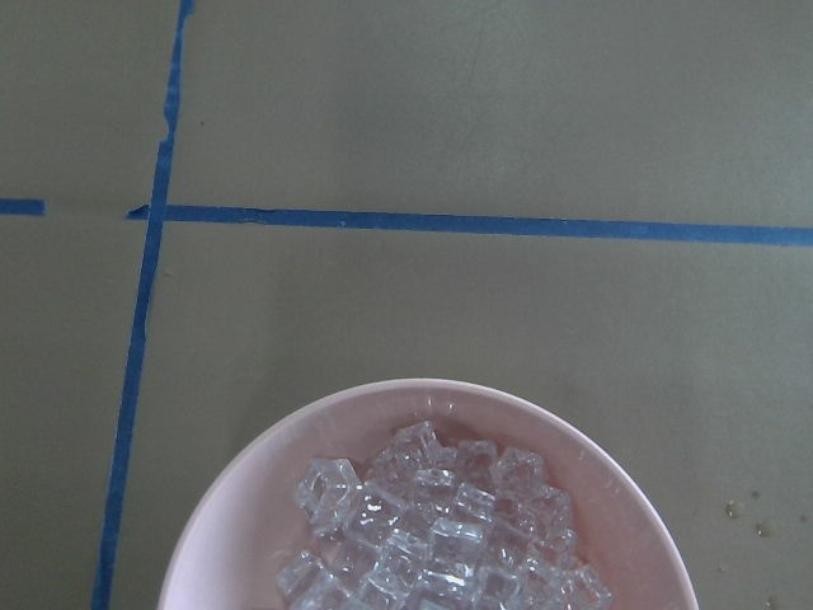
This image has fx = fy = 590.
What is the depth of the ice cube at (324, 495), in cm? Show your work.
Actual size ≈ 3.3 cm
Opposite edges: (311, 522), (343, 459)
Size in pixels = √((343 - 311)² + (522 - 459)²) = 71 px
Distance from the camera = focal length × actual size / size in pixels = 590 × 3.3 / 71 = 27.4 cm
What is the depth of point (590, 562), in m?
0.27
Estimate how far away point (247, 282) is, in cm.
34.6
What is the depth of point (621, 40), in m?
0.35
